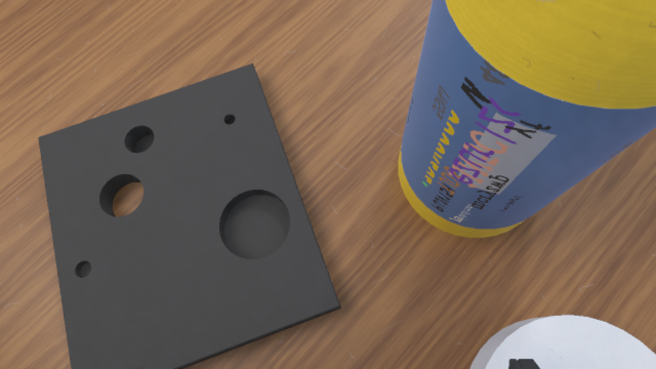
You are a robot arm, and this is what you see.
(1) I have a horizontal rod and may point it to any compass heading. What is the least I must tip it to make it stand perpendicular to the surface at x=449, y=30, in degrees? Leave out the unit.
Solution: 0
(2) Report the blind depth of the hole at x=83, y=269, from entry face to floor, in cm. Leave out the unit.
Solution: 0.4
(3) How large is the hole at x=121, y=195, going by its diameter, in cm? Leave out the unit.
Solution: 1.9
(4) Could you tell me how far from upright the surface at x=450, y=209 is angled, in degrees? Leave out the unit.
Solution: 0
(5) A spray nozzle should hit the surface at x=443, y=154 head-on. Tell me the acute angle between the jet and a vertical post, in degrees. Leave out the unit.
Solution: 90
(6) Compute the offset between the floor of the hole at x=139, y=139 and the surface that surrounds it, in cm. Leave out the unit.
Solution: 0.9
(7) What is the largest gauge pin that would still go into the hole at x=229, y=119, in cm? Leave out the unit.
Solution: 0.5
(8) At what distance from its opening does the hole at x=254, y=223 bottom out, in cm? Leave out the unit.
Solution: 0.7
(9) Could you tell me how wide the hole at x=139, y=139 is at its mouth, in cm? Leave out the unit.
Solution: 1.3
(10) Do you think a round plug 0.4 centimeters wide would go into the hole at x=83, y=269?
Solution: Yes.
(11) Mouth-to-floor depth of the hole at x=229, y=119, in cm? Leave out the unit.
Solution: 0.5
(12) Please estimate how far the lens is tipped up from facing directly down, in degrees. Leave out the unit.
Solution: 20
